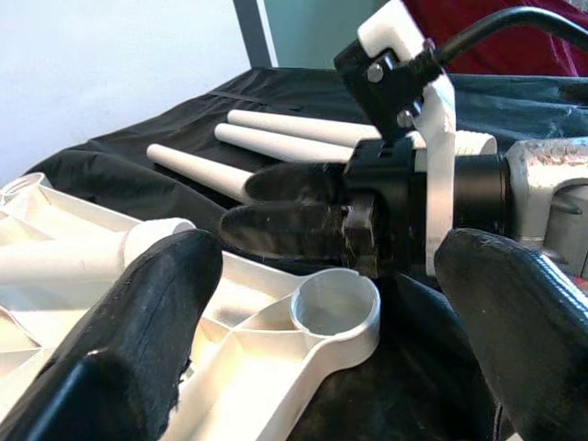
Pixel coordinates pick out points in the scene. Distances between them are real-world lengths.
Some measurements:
The vector from the spot at column 263, row 373 to the spot at column 11, row 137 has a length of 0.572 m.
From where the picture was taken, the spot at column 431, row 412 is about 0.176 m away.
The spot at column 359, row 253 has a depth from the camera of 0.148 m.
The estimated depth of the spot at column 367, row 199 from the camera is 0.149 m.
Of the spot at column 11, row 137 and the spot at column 220, row 52, the lower depth value goes to the spot at column 11, row 137.
From where the picture was taken, the spot at column 562, row 209 is about 0.135 m away.
